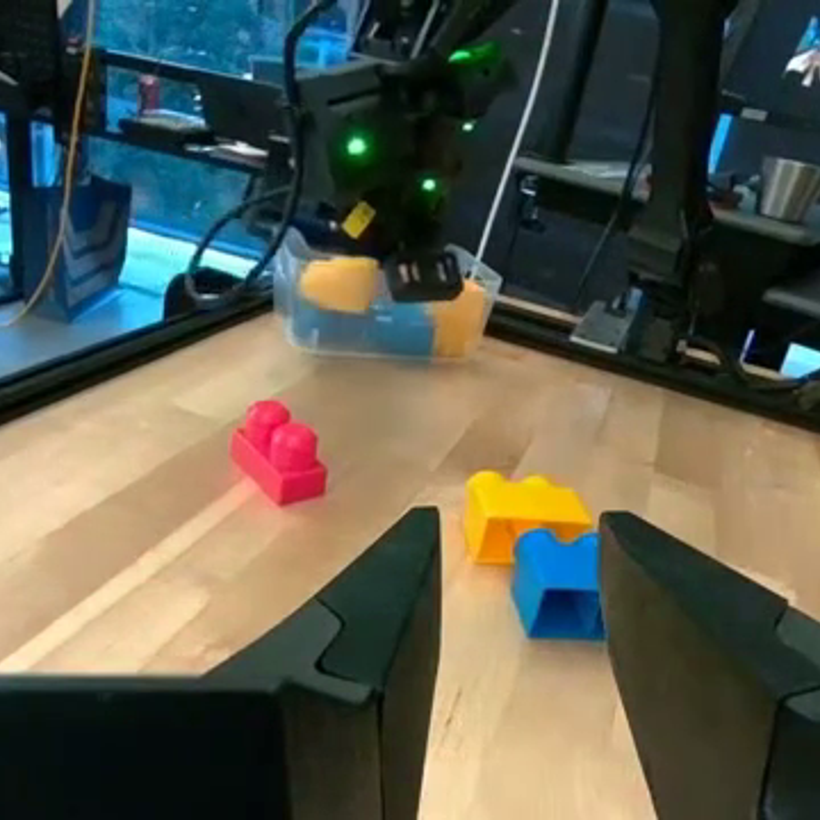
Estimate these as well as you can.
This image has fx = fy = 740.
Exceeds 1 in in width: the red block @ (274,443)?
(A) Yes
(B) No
(A) Yes

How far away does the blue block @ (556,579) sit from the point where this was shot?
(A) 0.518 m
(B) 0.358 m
(B) 0.358 m

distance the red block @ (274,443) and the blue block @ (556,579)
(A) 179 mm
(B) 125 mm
(A) 179 mm

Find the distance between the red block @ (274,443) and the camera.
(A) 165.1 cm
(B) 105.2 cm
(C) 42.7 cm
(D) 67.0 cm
(C) 42.7 cm

